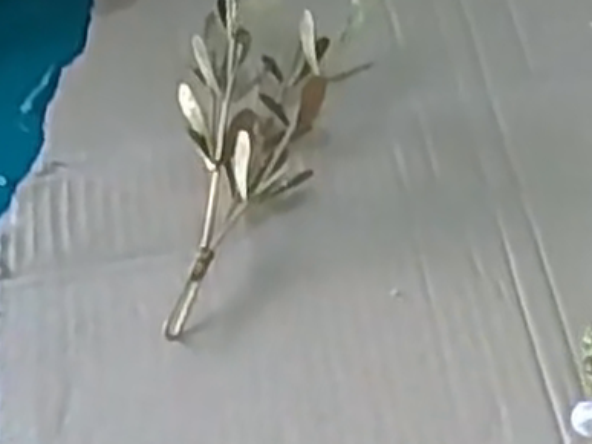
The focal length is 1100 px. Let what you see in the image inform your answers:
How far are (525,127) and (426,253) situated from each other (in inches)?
3.42

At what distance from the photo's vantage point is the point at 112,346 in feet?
1.46

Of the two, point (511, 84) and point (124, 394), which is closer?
point (124, 394)

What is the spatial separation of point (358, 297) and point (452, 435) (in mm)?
73

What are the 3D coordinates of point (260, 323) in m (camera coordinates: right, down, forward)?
(-0.014, 0.041, 0.448)

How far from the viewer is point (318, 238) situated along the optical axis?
472mm

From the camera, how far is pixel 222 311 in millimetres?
451

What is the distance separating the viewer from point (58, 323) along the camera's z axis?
1.480 feet

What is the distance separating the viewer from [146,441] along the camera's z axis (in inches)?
16.39

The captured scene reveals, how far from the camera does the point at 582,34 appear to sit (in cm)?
54.2

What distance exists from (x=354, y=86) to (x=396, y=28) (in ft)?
0.14

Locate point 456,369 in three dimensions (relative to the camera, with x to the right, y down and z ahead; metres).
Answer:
(0.064, 0.059, 0.429)

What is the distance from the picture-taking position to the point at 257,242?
47.1cm

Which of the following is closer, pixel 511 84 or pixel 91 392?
pixel 91 392

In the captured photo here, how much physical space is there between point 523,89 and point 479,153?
0.151 feet

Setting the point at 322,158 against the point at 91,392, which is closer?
the point at 91,392

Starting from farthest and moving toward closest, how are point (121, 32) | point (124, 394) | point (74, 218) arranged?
1. point (121, 32)
2. point (74, 218)
3. point (124, 394)

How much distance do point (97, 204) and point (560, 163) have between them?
0.675 feet

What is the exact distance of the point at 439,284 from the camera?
1.486 ft

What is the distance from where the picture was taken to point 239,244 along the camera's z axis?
1.540 feet

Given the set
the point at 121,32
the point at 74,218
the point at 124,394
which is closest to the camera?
the point at 124,394

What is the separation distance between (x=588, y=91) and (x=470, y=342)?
15.4 cm

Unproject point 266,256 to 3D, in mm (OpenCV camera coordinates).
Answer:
(-12, 15, 467)
